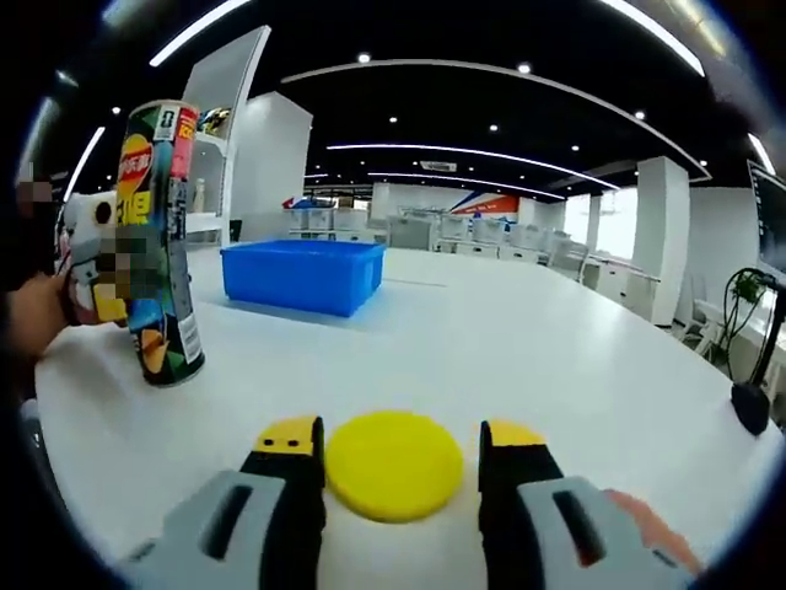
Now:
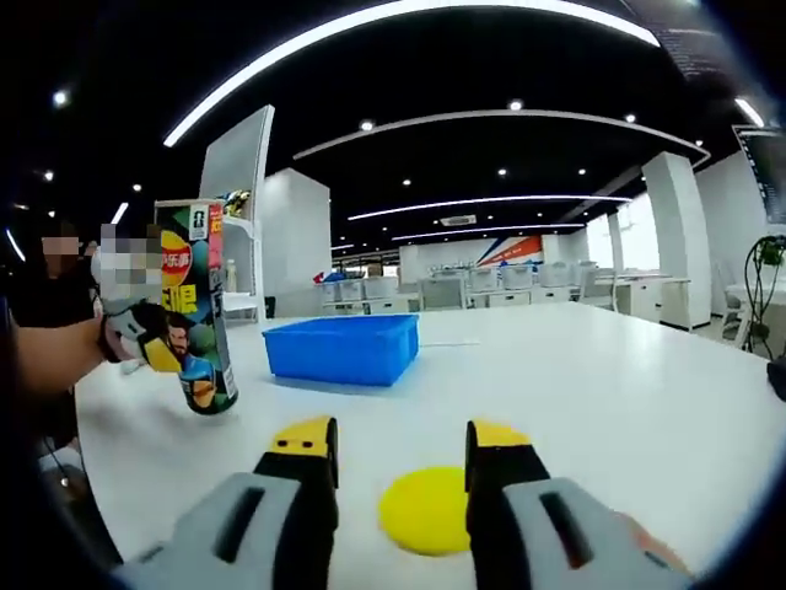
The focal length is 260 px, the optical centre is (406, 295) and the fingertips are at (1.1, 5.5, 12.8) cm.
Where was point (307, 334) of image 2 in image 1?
[267, 255]
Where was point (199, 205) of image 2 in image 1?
[170, 106]
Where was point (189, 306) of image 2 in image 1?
[140, 218]
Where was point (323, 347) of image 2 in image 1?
[283, 270]
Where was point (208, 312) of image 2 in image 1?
[162, 230]
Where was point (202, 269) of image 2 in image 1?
[161, 176]
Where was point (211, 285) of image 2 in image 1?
[170, 198]
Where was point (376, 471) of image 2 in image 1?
[328, 411]
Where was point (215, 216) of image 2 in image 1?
[186, 121]
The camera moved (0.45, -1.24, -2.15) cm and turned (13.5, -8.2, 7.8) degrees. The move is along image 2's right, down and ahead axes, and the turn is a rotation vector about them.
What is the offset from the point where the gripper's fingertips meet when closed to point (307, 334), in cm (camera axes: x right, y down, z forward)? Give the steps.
Same point in image 1: (267, 255)
Lens distortion: too large to triangulate
Estimated depth ≈ 34.4 cm
Right of the camera ≈ -13.8 cm
Down from the camera ≈ 5.6 cm
From the fingertips = (right, down, depth) - fingertips = (-13.8, 5.6, 34.4) - (1.1, 5.5, 12.8) = (-14.9, 0.1, 21.6) cm
Would the fingertips close on that exact spot? no
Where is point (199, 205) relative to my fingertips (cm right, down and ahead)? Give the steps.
Same point in image 1: (170, 106)
Lens distortion: too large to triangulate
Estimated depth ≈ 15.7 cm
Right of the camera ≈ -17.4 cm
Down from the camera ≈ -7.5 cm
From the fingertips = (right, down, depth) - fingertips = (-17.4, -7.5, 15.7) - (1.1, 5.5, 12.8) = (-18.5, -13.0, 2.9) cm
Would the fingertips close on that exact spot? no
